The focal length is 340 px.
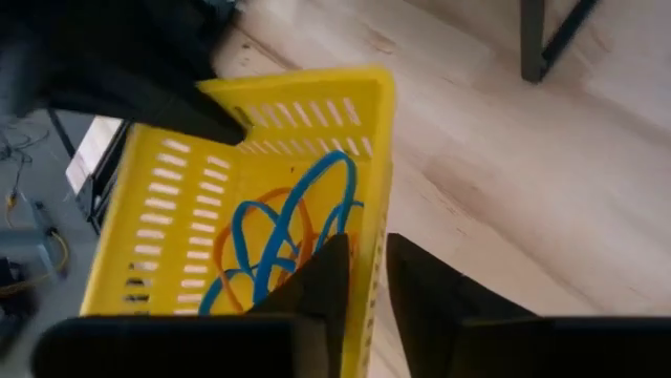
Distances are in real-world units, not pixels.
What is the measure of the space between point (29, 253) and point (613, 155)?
321.2 cm

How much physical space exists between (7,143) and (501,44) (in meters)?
3.736

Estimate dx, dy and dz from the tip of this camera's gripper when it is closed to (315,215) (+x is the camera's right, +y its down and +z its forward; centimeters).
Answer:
(-2.1, -0.8, 5.2)

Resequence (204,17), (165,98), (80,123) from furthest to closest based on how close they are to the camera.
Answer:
(80,123), (204,17), (165,98)

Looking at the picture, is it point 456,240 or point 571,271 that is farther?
point 456,240

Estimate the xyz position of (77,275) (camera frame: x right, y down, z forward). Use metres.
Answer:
(-1.644, 0.524, 2.112)

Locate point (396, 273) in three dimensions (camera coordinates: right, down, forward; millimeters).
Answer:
(16, 22, 91)

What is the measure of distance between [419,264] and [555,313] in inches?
10.22

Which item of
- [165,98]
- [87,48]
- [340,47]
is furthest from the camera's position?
[340,47]

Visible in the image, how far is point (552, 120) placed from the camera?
0.290 metres

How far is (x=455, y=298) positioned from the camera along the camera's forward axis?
0.064 metres

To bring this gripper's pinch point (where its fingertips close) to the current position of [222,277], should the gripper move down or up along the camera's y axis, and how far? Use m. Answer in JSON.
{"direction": "down", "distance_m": 0.025}

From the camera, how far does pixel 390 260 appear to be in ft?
0.319

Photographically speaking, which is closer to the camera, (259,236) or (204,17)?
(259,236)

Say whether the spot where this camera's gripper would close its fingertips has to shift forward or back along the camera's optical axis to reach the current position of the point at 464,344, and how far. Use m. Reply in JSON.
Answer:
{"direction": "back", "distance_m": 0.055}

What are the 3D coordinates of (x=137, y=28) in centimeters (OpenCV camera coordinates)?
(-7.3, -5.9, 12.2)

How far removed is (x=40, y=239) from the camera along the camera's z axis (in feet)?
7.351

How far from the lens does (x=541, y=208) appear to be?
286 mm

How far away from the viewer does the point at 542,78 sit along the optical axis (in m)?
0.295

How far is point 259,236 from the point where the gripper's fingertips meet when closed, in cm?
8.0

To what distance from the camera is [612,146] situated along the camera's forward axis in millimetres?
268

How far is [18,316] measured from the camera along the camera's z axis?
7.231 feet

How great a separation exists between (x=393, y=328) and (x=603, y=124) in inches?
10.01

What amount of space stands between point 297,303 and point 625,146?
1.026 feet

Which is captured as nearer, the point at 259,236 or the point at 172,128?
the point at 172,128

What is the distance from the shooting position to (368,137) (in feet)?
0.447

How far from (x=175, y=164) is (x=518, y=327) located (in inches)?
6.45
